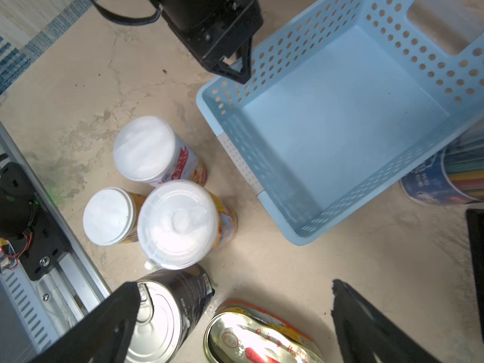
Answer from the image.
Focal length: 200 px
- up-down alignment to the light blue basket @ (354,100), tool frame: 0.05 m up.
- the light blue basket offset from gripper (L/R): 0.18 m to the right.
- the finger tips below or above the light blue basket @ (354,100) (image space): Below.
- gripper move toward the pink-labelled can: 0.08 m to the left / 0.02 m up / 0.13 m forward.
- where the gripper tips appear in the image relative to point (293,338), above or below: Above.
